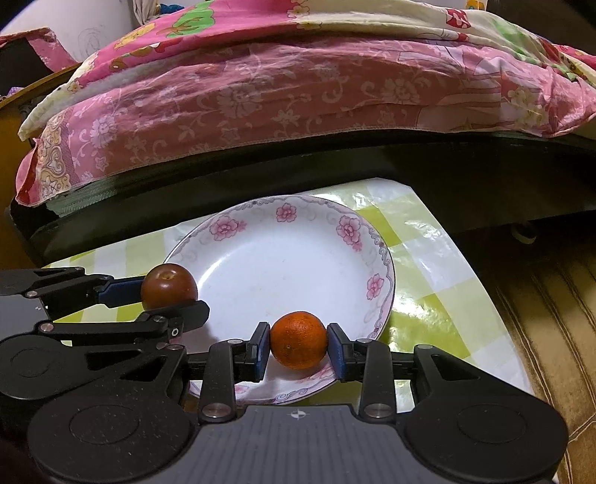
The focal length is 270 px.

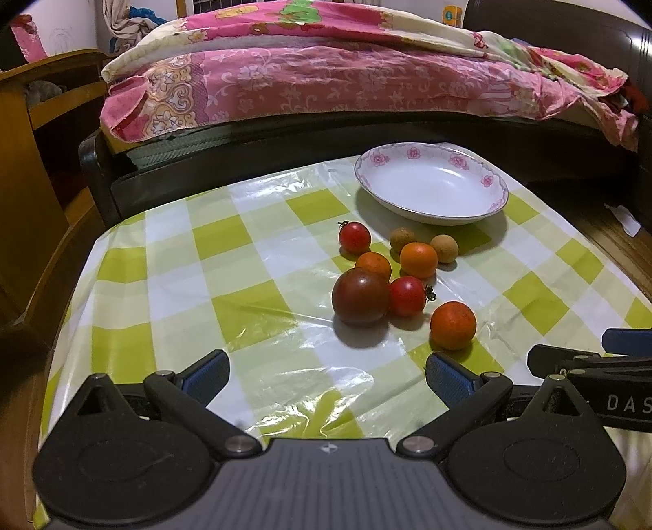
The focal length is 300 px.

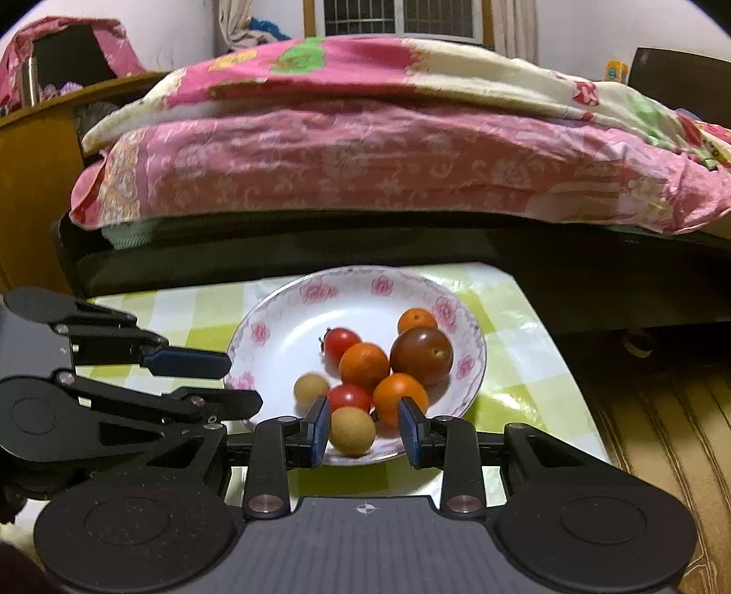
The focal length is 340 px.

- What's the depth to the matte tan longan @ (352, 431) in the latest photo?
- 16.8 cm
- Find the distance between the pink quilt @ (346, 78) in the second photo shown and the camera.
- 34.4 cm
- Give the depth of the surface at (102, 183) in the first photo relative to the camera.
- 27.0 cm
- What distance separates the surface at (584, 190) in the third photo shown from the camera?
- 29.0 cm
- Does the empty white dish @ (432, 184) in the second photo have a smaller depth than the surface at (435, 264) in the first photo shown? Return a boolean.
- False
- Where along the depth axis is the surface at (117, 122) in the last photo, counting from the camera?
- 29.3 cm
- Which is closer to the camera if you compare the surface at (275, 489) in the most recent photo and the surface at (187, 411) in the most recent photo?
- The surface at (275, 489) in the most recent photo
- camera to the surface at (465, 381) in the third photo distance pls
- 20.7 cm
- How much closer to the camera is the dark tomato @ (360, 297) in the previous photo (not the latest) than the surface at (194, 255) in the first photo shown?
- 3.0 cm
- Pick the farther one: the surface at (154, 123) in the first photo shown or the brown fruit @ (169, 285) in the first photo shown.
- The surface at (154, 123) in the first photo shown
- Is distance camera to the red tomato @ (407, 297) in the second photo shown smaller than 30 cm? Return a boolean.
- True
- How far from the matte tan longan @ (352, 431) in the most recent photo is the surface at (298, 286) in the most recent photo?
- 15.7 cm
